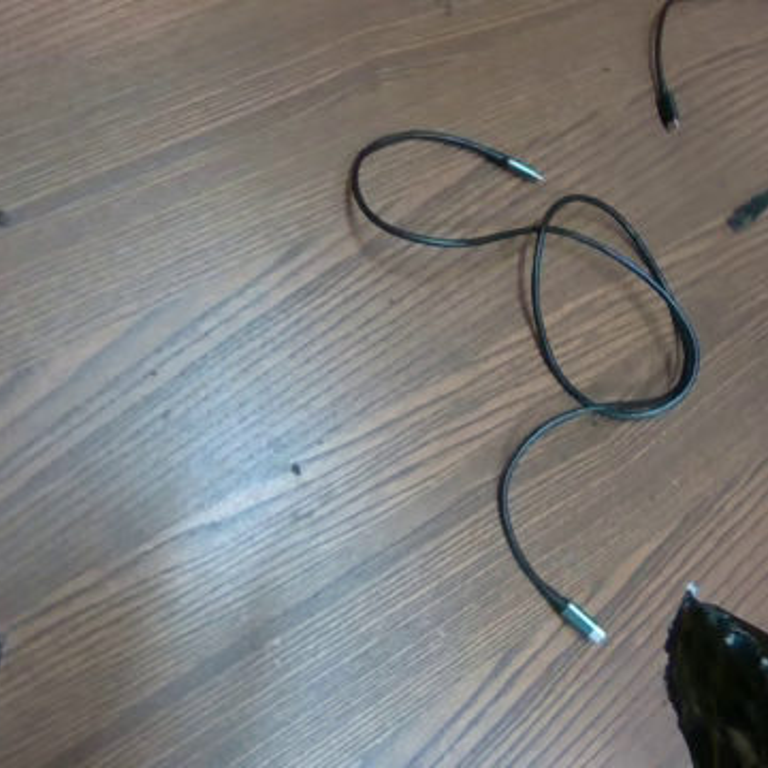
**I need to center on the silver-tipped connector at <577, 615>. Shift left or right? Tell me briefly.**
From what I can see, right.

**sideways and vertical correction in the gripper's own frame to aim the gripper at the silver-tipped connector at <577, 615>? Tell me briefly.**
Shift 14.5 centimeters to the right and 24.6 centimeters down.

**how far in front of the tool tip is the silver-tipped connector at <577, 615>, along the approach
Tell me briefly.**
25.3 centimeters along the approach axis.

